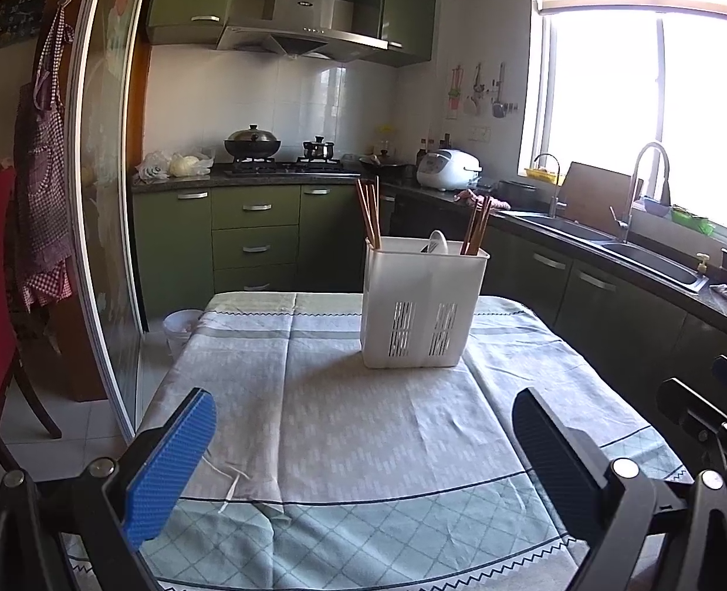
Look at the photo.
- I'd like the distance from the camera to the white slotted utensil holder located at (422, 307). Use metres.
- approx. 0.427 metres
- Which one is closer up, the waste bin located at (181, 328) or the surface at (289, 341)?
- the surface at (289, 341)
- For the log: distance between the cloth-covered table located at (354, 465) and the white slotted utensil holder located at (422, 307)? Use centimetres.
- approx. 20.1 centimetres
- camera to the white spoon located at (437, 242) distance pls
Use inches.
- approx. 18.0 inches
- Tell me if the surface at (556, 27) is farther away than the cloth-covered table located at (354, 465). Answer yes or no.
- yes
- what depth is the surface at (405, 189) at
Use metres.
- approx. 1.675 metres
